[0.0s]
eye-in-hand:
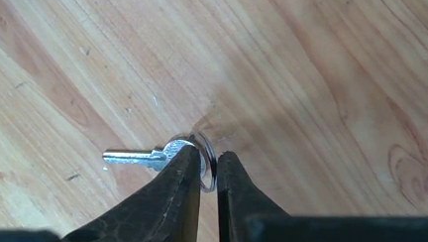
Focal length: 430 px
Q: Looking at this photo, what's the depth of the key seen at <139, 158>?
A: I'd say 173 mm.
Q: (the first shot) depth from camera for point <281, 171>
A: That's 159 mm.
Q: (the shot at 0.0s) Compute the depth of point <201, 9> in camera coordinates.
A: Depth: 142 mm.
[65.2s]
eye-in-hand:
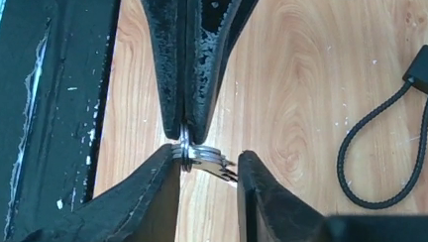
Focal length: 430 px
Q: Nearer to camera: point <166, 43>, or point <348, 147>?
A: Point <166, 43>.
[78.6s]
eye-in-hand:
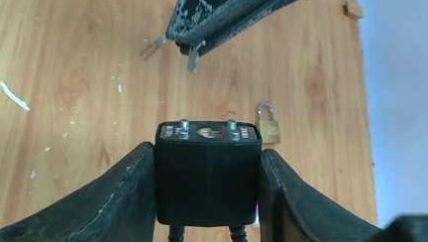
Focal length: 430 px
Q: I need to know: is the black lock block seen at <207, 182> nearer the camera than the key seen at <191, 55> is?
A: yes
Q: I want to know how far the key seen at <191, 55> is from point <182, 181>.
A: Around 69 mm, point to point.
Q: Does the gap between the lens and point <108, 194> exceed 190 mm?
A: no
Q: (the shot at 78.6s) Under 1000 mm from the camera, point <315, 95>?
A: yes
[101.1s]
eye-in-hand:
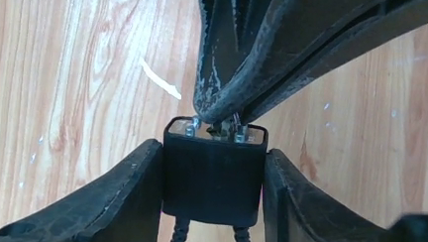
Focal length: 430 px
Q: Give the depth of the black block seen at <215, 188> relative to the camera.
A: 137 mm from the camera.
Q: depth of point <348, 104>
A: Estimated at 250 mm.
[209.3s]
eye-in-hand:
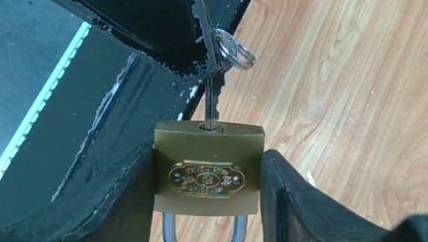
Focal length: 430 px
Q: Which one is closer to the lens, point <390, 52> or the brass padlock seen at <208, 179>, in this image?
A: The brass padlock seen at <208, 179> is nearer the lens.
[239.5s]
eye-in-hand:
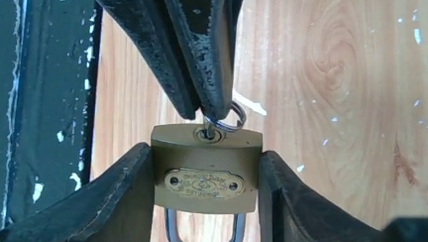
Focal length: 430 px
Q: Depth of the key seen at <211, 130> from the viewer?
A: Roughly 140 mm from the viewpoint.
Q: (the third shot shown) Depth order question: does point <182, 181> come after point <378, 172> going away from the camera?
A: no
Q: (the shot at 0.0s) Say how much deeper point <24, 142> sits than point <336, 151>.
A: Roughly 35 mm.
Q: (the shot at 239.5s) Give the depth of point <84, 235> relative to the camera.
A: 75 mm from the camera.
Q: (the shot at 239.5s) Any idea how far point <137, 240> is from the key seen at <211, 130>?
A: It's about 45 mm.
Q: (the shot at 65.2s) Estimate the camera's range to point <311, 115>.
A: Its depth is about 355 mm.
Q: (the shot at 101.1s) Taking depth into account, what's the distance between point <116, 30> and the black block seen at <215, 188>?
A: Looks like 151 mm.
